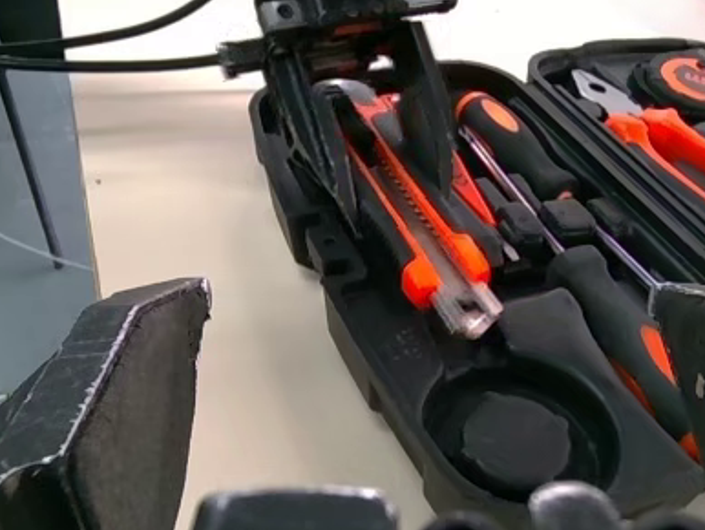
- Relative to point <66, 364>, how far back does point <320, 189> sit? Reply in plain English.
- About 20.8cm.
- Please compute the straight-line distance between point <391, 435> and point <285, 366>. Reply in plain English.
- About 4.5cm.
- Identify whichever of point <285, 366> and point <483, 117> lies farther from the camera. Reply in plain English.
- Point <483, 117> is more distant.
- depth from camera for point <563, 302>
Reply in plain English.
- About 24.3cm.
